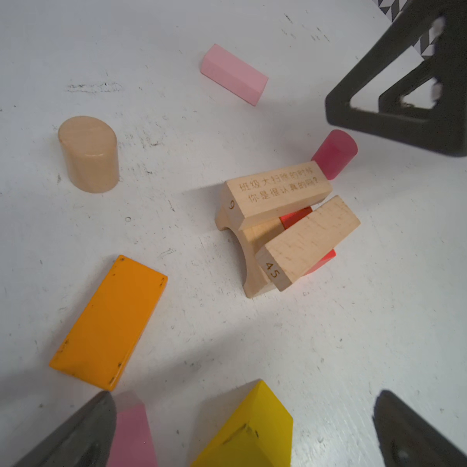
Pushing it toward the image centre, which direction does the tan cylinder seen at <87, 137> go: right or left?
Right.

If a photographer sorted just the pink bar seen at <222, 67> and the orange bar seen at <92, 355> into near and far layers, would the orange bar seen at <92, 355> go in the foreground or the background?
The foreground.

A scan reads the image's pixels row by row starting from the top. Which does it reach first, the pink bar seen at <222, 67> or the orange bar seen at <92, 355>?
The pink bar.

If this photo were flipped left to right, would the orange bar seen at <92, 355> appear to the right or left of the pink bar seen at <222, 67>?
Right.

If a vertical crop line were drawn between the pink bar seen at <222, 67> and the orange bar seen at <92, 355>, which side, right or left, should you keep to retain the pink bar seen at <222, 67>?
Right.

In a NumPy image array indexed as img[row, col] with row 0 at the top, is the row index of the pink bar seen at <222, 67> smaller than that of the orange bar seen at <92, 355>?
Yes.

